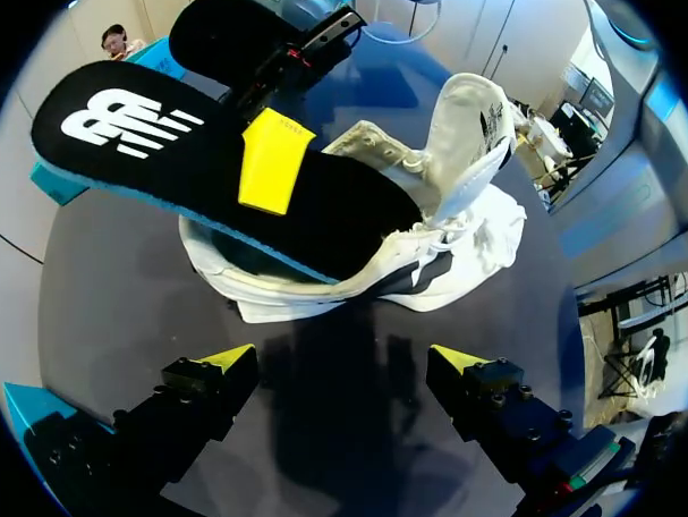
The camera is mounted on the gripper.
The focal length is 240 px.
Prompt: Pick the nearer of pixel (390, 448) and pixel (291, 228). Format: JSON
Response: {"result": "pixel (291, 228)"}

Prompt: In this image, is pixel (417, 404) over 9 centimeters away from the camera? Format: JSON
Response: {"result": true}

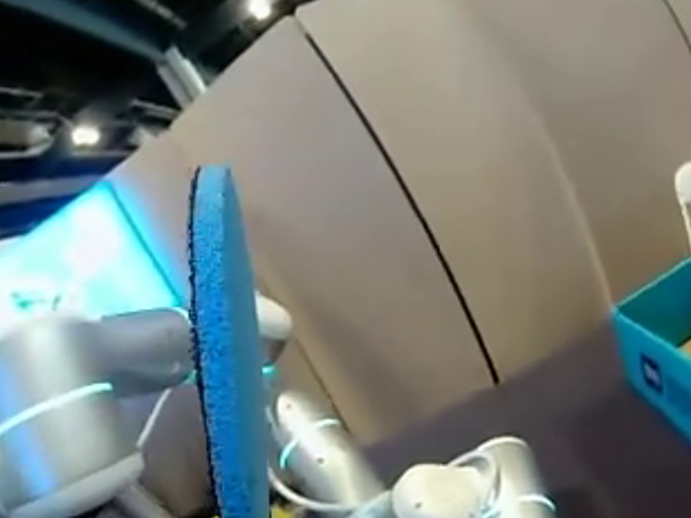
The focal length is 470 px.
Prompt: In this image, is pixel (117, 256) over 400 centimeters away from the camera? Format: JSON
Response: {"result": false}

